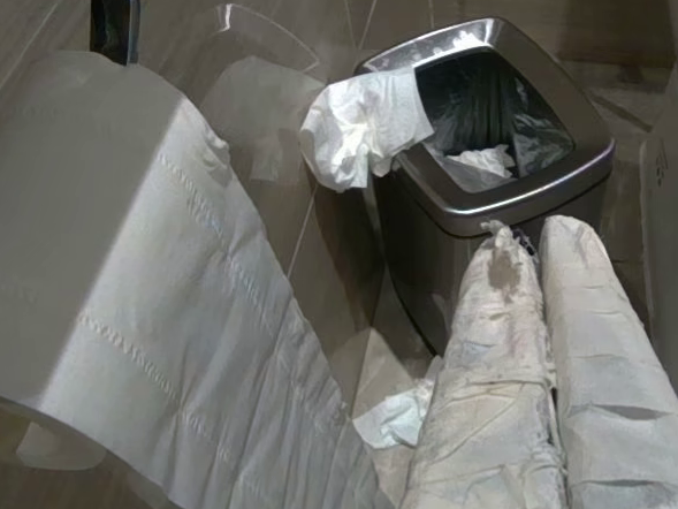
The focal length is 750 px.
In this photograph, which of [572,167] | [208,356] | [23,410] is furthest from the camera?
[572,167]

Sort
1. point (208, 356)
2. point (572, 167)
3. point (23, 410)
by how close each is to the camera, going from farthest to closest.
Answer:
point (572, 167) → point (208, 356) → point (23, 410)

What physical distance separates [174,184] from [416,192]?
0.413m

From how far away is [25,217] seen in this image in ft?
0.673

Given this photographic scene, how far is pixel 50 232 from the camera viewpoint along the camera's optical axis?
20.4cm

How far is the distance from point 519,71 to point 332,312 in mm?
289

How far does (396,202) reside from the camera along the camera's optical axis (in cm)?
67.0

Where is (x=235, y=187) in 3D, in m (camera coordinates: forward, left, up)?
(0.261, 0.033, 0.022)

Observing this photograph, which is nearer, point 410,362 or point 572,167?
point 572,167

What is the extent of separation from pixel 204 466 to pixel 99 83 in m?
0.124

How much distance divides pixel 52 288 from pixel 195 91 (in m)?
0.261

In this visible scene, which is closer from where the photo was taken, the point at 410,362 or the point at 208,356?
the point at 208,356

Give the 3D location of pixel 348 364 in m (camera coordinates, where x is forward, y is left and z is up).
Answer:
(0.795, -0.012, -0.116)

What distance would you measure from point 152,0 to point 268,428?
219 millimetres

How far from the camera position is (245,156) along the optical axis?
0.509 meters

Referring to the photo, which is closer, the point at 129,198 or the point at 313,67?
the point at 129,198

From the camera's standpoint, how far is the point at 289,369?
320 mm

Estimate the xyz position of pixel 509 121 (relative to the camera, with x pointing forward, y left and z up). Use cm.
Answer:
(75.3, -17.5, 13.6)

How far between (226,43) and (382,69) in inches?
9.94

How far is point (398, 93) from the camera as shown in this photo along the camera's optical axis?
63.0cm

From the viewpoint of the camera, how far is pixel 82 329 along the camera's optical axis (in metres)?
0.197

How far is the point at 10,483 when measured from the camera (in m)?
0.321

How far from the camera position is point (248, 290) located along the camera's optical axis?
0.276 metres
